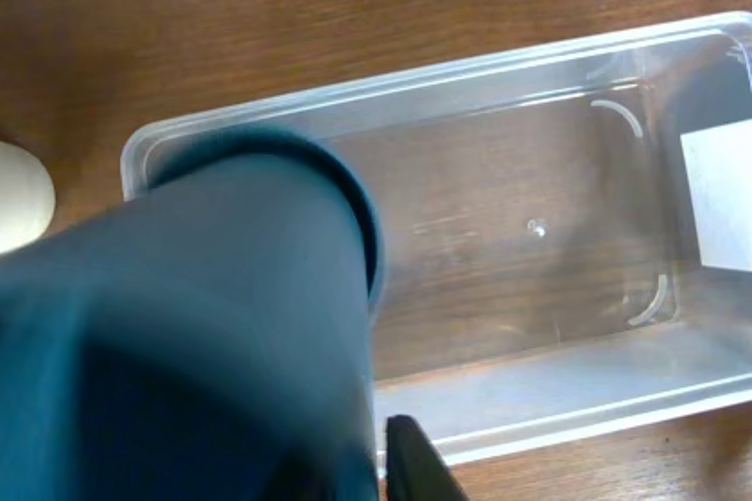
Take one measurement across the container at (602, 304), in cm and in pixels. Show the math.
Physical size ≈ 18.6 cm
Edges: (443, 63), (519, 449)
Apparent size = √((519 − 443)² + (449 − 63)²) = 393 px
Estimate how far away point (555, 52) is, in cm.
26.7
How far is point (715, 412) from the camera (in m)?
0.382
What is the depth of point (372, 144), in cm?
36.8
